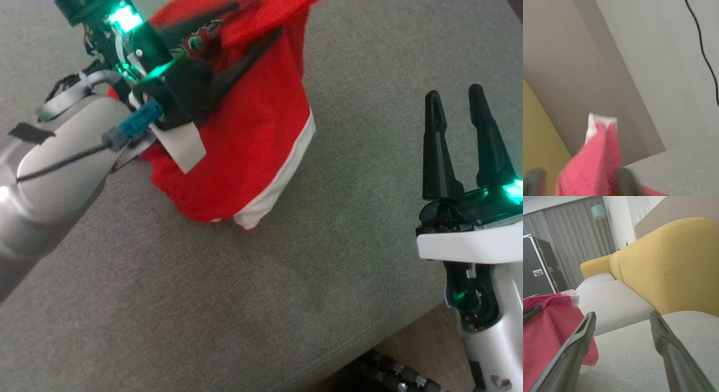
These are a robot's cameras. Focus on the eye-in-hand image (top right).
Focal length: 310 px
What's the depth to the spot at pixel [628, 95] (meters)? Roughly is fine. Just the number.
0.83
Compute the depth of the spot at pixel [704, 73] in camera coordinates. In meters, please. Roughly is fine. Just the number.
0.91
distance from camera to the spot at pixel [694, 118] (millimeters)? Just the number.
935
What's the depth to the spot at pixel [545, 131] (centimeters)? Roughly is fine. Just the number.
67
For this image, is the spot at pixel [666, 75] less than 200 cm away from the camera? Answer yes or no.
yes
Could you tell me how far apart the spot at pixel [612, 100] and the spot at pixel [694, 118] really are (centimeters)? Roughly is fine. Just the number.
28
